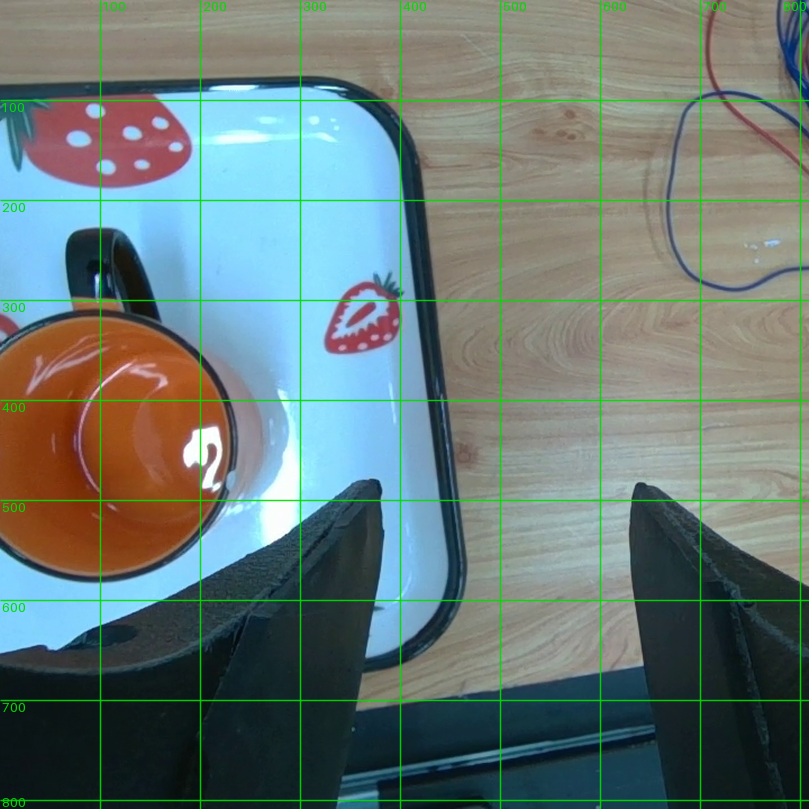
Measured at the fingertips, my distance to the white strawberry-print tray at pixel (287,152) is 0.25 m.
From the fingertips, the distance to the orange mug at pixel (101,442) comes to 0.23 m.
